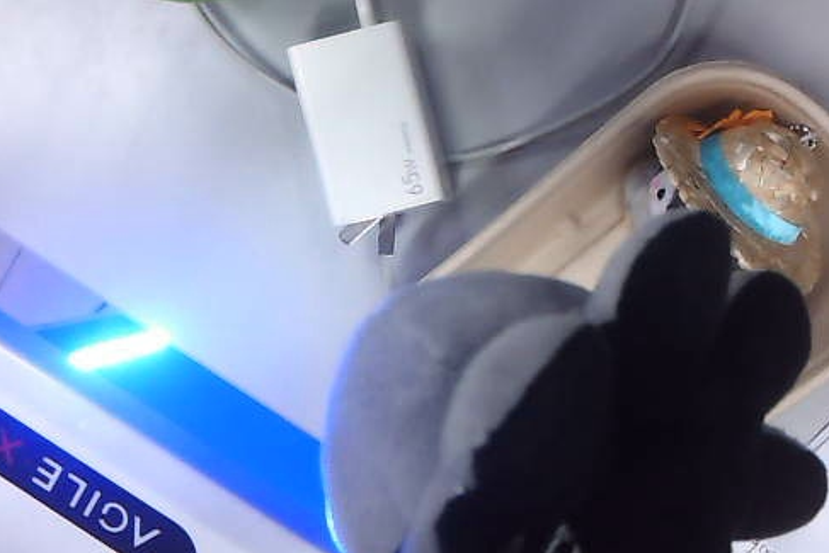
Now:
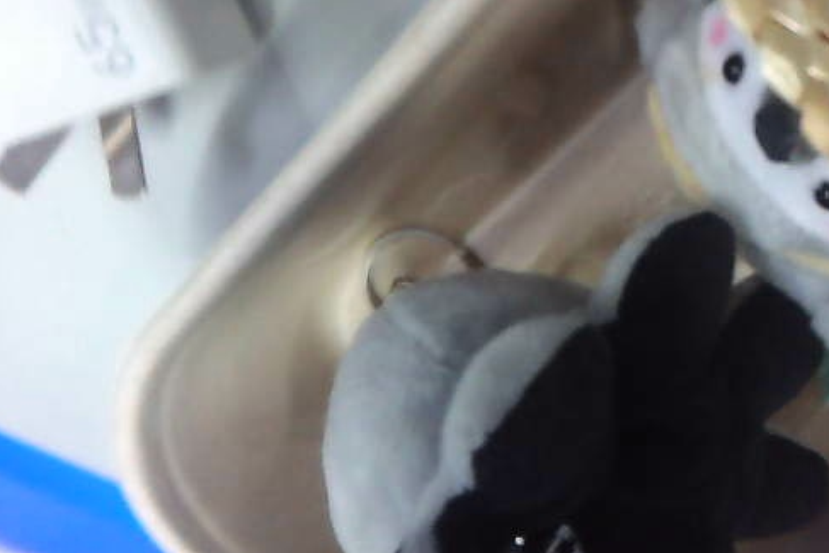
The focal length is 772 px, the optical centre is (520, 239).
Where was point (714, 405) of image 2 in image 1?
on the gripper
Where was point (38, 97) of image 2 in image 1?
[379, 201]
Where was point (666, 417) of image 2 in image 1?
moved
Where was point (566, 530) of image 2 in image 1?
moved
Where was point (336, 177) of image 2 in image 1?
[501, 237]
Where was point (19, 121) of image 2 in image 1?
[368, 209]
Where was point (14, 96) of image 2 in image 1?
[369, 199]
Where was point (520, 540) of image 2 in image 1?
moved
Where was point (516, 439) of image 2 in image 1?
moved
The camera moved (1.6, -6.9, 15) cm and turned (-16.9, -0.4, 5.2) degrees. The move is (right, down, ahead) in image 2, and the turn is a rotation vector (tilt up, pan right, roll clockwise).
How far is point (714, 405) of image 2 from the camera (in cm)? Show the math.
In image 1: it moves with the camera, so can't triangulate
Depth by eye ≈ 9.9 cm
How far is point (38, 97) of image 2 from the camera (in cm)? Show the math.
In image 1: (379, 201)
Lens distortion: small
Without the rotation = (379, 201) rotated by (16.9, 0.4, -5.2) degrees = (363, -23)
Disparity in x = 363 - 38 = 325 px
Pixels from centre = 363 - 520 = -157 px
Depth = (focal length · move right - pixels from centre · move ahead) / disparity = (772 · 1.6 - (-157) · 15) / 325 = (1235.2 - (-2355)) / 325 = 3590.2 / 325 = 11.0 cm
